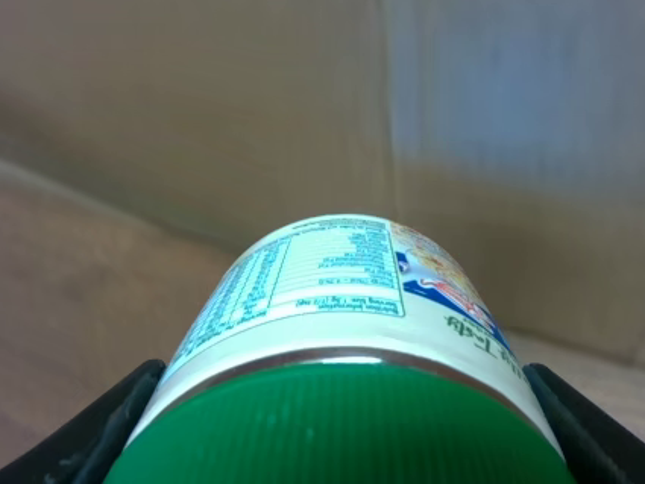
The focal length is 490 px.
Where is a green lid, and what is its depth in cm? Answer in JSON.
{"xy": [311, 422], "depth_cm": 6.0}
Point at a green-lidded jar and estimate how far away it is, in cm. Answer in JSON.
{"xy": [342, 380], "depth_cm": 6.5}
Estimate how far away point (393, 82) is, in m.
0.23
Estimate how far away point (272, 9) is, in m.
0.24
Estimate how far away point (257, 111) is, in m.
0.29
